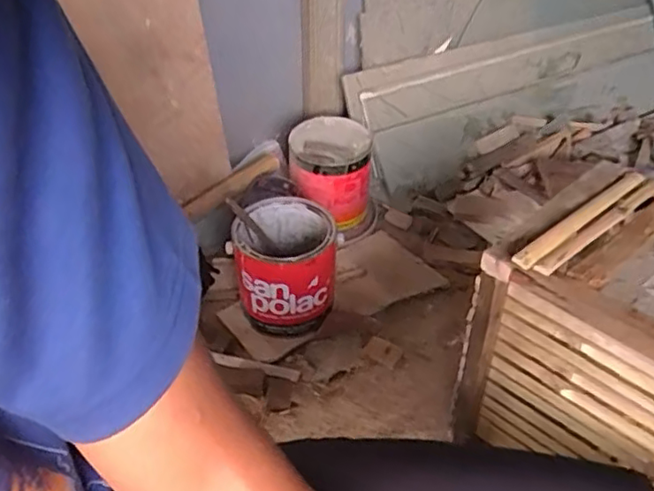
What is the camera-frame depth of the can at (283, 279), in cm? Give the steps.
Edges: (283, 196), (283, 336)
Actual size across the line of sight ≈ 21.9 cm
Apparent size = 336 - 196 = 140 px
Focal length ≈ 610 px
Distance = focal length * actual size / apparent size = 610 * 21.9 / 140 = 95.4 cm
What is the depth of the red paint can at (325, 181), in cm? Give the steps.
Edges: (341, 116), (341, 231)
Actual size across the line of sight ≈ 21.7 cm
Apparent size = 231 - 116 = 115 px
Distance = focal length * actual size / apparent size = 610 * 21.7 / 115 = 115.1 cm
